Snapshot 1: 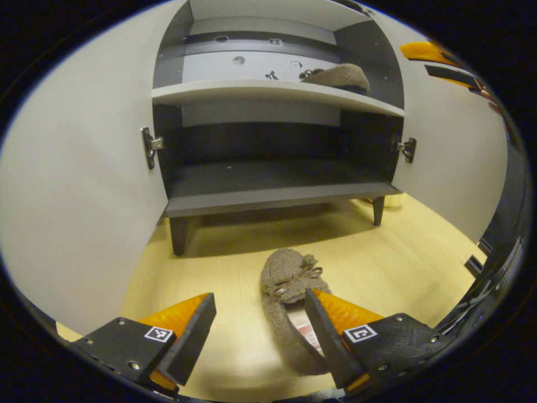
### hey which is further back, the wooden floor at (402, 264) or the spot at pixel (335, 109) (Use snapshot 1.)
the spot at pixel (335, 109)

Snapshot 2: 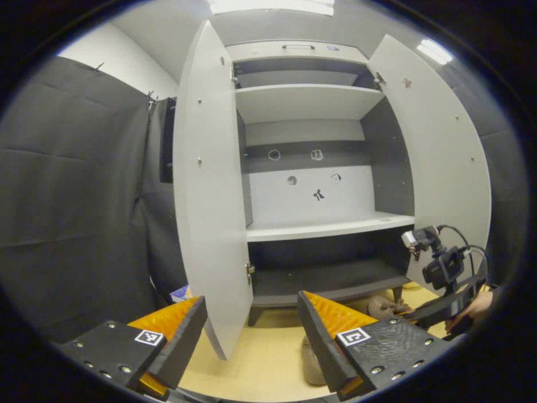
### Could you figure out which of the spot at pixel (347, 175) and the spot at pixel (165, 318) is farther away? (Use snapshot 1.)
the spot at pixel (347, 175)

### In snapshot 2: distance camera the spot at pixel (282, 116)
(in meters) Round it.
~0.67 m

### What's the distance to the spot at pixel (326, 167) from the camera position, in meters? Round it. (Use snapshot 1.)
~0.43 m

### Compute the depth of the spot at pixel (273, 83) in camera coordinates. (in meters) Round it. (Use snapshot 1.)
~0.20 m

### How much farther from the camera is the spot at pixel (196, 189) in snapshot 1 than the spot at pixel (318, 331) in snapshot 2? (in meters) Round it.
0.22 m

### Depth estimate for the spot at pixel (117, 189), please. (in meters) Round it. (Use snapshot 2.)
~0.76 m

